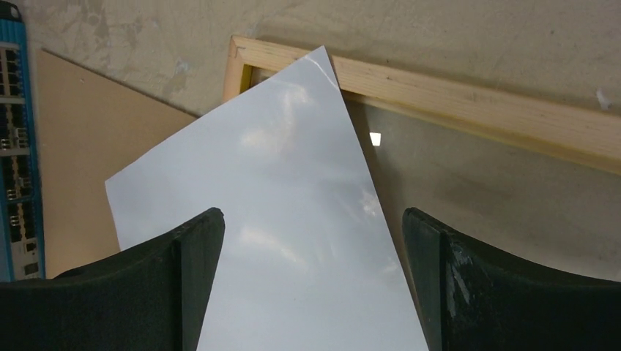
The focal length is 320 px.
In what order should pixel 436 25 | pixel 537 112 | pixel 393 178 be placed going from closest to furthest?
pixel 537 112 < pixel 436 25 < pixel 393 178

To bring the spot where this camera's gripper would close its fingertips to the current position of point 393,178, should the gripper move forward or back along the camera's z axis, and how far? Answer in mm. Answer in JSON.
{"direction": "forward", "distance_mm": 22}

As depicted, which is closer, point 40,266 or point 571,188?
point 571,188

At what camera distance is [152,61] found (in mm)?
265

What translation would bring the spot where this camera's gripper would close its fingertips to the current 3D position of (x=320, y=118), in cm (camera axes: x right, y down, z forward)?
(0.4, -4.9, 2.5)

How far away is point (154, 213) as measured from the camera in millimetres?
298

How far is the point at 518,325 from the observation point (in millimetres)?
65

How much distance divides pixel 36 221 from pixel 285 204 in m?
0.456

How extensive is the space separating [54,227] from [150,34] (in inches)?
13.49

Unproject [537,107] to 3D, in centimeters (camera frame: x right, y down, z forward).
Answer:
(8.4, -2.8, 11.9)

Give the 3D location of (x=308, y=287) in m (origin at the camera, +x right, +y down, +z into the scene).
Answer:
(-0.005, 0.072, 0.215)

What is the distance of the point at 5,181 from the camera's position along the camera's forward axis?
41.3 cm

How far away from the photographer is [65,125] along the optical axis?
14.50 inches

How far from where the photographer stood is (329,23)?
0.581ft

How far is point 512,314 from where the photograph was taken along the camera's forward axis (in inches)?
2.61

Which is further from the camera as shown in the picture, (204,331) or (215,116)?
(204,331)

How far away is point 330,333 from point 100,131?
30.2 centimetres

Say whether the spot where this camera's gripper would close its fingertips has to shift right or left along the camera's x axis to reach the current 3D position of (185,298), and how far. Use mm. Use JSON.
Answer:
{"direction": "left", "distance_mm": 42}

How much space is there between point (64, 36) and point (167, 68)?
0.183m

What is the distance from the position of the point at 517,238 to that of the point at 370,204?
7.3 cm

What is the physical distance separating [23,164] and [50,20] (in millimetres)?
199

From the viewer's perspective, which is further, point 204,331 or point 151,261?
point 204,331

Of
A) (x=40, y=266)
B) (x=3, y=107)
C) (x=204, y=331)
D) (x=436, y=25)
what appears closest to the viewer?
(x=436, y=25)

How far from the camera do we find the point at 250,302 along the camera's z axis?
0.248 m

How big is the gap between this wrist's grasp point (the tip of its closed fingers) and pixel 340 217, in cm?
4.7

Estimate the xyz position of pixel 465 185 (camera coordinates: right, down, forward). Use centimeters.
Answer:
(7.2, 0.2, 15.3)

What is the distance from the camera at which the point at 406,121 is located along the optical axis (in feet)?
0.537
